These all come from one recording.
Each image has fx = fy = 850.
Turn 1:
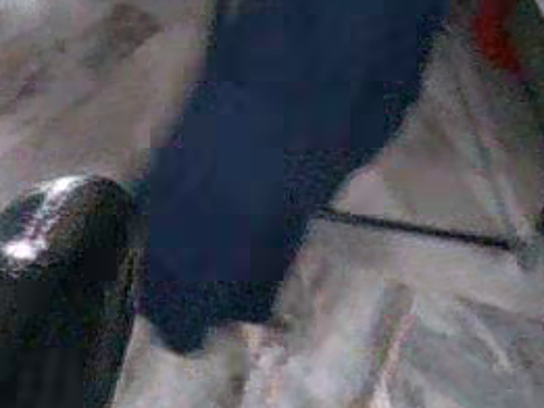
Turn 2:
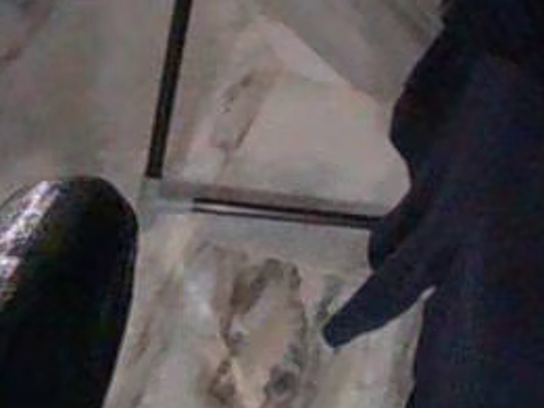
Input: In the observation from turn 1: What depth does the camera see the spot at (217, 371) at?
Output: 1016 millimeters
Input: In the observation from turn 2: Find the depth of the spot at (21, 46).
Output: 991 millimeters
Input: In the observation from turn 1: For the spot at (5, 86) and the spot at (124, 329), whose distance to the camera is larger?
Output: the spot at (5, 86)
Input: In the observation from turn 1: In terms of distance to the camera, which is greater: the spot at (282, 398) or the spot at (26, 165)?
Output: the spot at (26, 165)
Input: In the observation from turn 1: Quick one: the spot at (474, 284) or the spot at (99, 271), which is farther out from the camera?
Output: the spot at (474, 284)
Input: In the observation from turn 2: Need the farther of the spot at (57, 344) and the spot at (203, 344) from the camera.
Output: the spot at (203, 344)
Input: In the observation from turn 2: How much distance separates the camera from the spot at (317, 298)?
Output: 914 millimeters
